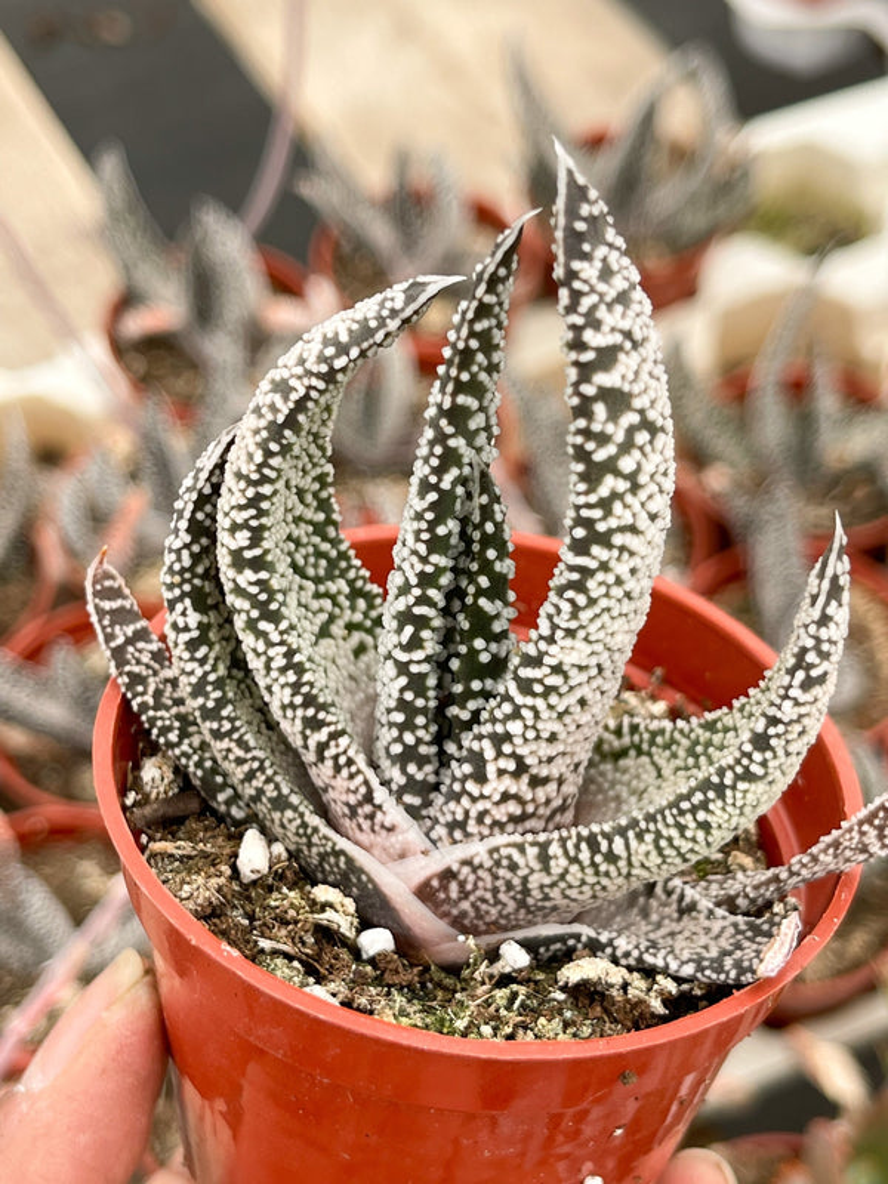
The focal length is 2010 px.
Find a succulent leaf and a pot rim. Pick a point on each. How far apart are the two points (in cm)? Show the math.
Succulent leaf: at (595, 546), depth ≈ 24.0 cm
Pot rim: at (419, 1035), depth ≈ 24.6 cm
Offset across the image ≈ 6.3 cm
Depth offset = 24.6 - 24.0 = 0.6 cm
Distance = √(offset across the image² + depth offset²) = √(6.3² + 0.6²) = 6.3 cm
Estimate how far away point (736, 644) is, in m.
0.282
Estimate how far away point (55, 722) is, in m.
0.361
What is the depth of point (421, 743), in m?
0.259
